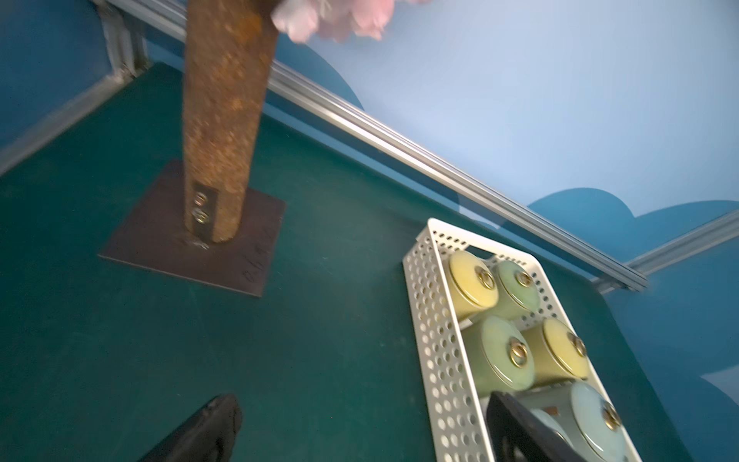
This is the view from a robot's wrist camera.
**Question:** Based on the wrist camera image, which vertical direction must the end effector shift to point directly at the white basket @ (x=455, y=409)?
(a) down
(b) up
**Answer:** (a)

**Question:** Still short of the white basket after the jaws advance 0.049 m straight ahead?
(a) Yes
(b) No
**Answer:** (a)

**Question:** Would you need to slide right to line up with the white basket?
(a) No
(b) Yes
**Answer:** (b)

**Question:** Is 0.39 m more than the distance from the fingertips to the metal plate @ (x=150, y=243)?
(a) No
(b) Yes
**Answer:** (b)

**Question:** Is the yellow canister @ (x=558, y=347) at a distance of less than 0.1 m from the tips of the gripper fingers?
(a) No
(b) Yes
**Answer:** (a)

